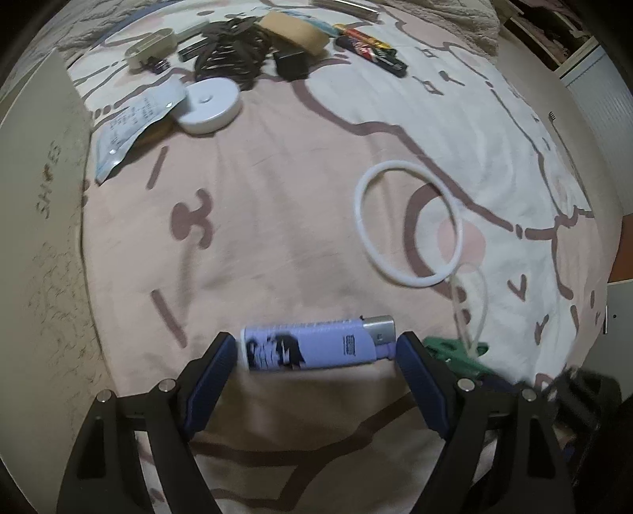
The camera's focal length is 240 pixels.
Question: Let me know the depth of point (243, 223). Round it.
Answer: Estimated at 5 inches.

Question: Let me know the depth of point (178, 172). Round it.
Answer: Estimated at 5 inches.

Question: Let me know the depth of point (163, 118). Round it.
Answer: Estimated at 5 inches.

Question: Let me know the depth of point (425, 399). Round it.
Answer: Estimated at 3 inches.

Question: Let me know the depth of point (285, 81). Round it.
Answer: Estimated at 6 inches.

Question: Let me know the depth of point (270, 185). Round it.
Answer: Estimated at 5 inches.

